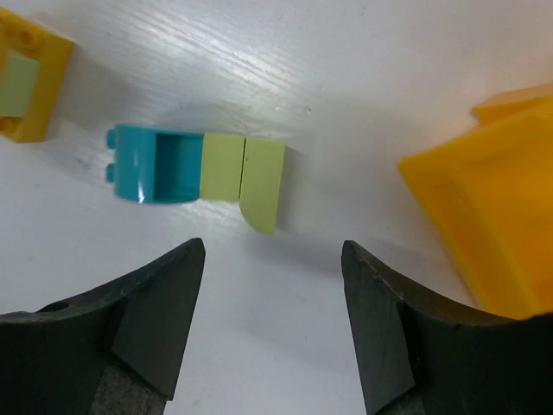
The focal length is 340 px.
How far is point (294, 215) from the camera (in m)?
0.20
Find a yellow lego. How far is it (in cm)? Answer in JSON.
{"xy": [23, 36], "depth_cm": 16.8}
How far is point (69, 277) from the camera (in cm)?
22.2
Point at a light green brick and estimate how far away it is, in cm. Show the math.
Pixel: (20, 73)
Edge pixels: (8, 116), (24, 56)
Apparent size = sqrt((24 - 8)^2 + (116 - 56)^2) = 62 px
Actual size ≈ 3.2 cm
Depth = focal length * actual size / apparent size = 340 * 3.2 / 62 = 17.5 cm
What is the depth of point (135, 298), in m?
0.09
